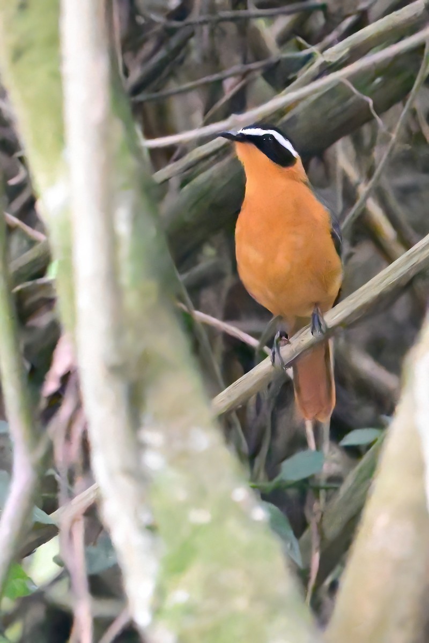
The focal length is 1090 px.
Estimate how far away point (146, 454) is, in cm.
31.9
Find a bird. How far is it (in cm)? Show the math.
Pixel: (287, 256)
Opposite edges: (259, 122), (323, 421)
Size in pixels = √((323 - 259)² + (421 - 122)²) = 306 px
True size ≈ 16.3 cm
Distance from the camera = focal length · true size / size in pixels = 1090 · 16.3 / 306 = 58.1 cm
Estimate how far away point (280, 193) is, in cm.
58.6
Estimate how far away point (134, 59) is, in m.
0.64
